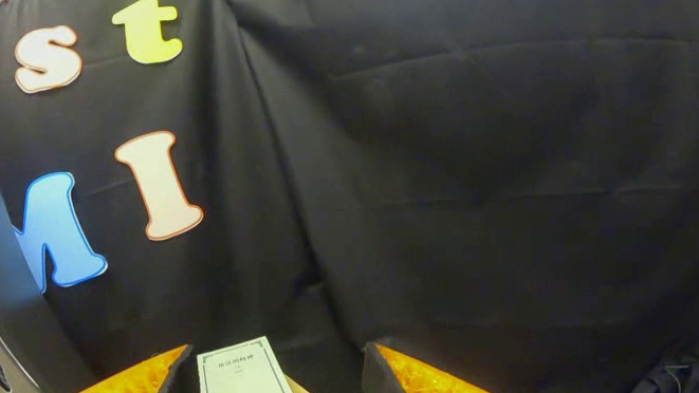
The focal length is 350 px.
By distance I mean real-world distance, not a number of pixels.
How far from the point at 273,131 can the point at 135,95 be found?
394 millimetres

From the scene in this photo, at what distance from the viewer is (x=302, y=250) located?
0.91 meters

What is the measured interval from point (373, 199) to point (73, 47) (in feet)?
3.07

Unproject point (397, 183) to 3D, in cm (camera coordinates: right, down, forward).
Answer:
(11.5, -3.6, 80.2)

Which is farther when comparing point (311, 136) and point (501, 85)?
point (311, 136)

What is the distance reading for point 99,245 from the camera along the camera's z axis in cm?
61.9

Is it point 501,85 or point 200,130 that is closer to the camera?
point 501,85

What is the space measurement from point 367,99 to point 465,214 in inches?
14.98

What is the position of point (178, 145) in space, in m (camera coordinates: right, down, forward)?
(-0.441, -0.159, 0.791)

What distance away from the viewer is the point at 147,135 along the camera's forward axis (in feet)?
2.41

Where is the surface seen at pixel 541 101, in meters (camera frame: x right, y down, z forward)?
(0.420, -0.226, 0.613)

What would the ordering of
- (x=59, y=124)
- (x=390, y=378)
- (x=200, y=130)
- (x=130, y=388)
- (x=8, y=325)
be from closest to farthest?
(x=130, y=388)
(x=390, y=378)
(x=8, y=325)
(x=59, y=124)
(x=200, y=130)

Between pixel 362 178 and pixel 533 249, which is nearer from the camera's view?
pixel 533 249

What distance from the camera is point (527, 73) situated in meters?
0.61

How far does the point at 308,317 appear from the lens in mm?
938

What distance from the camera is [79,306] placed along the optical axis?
1.814 ft

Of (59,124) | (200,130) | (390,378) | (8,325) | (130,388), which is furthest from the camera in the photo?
(200,130)

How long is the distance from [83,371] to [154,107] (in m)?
0.74

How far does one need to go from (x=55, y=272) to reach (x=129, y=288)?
19.5 centimetres

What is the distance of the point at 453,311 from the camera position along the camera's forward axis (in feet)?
2.60

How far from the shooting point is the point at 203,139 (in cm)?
84.0

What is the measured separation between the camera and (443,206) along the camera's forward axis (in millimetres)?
763

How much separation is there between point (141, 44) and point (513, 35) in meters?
0.95
